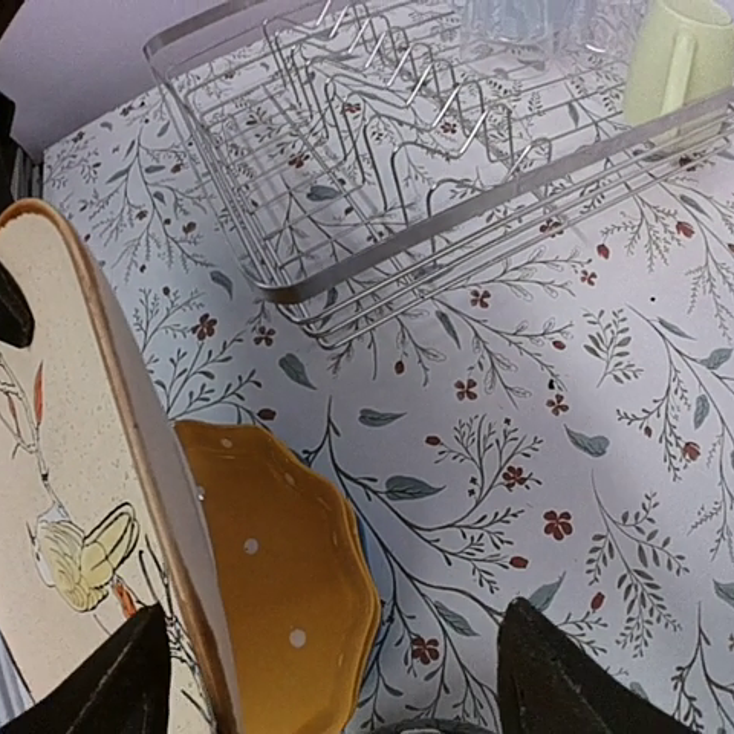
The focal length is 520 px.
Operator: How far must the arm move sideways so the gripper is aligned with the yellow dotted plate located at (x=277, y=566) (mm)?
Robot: left: 22
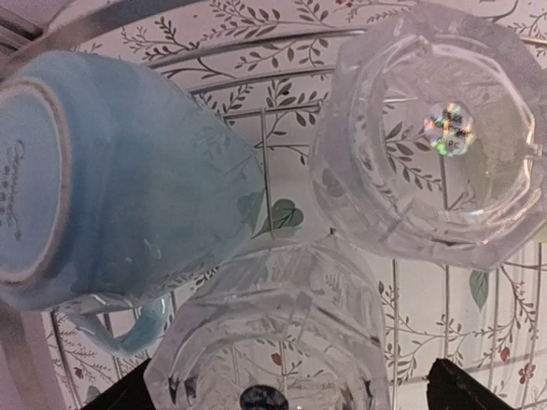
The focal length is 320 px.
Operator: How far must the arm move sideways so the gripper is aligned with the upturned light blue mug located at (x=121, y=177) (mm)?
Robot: left: 34
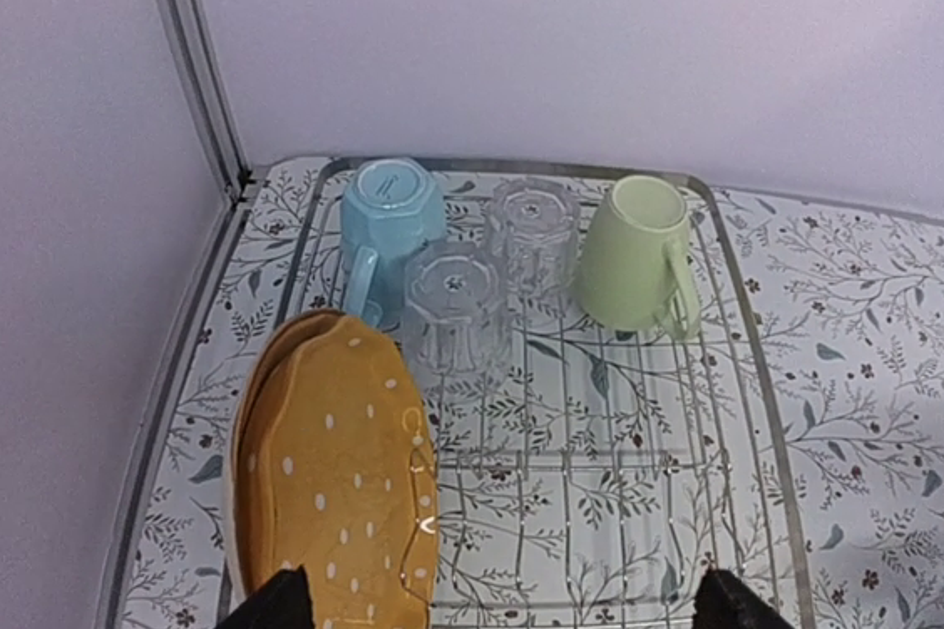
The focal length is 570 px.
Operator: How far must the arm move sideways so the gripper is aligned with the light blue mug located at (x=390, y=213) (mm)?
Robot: left: 72
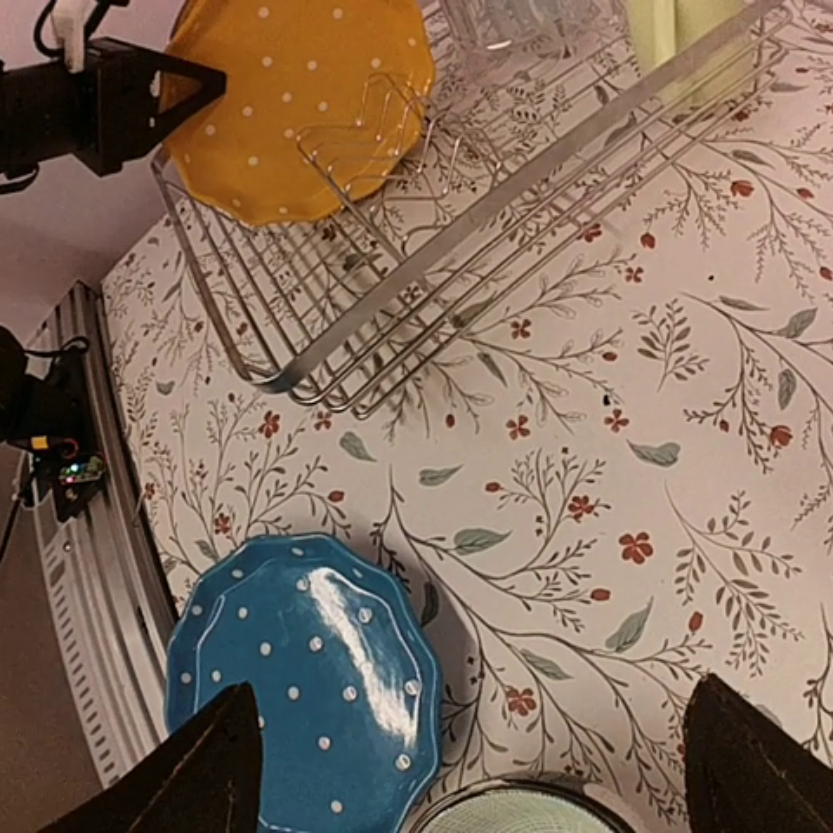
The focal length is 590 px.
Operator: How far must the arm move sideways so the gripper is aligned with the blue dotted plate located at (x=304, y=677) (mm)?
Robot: left: 90
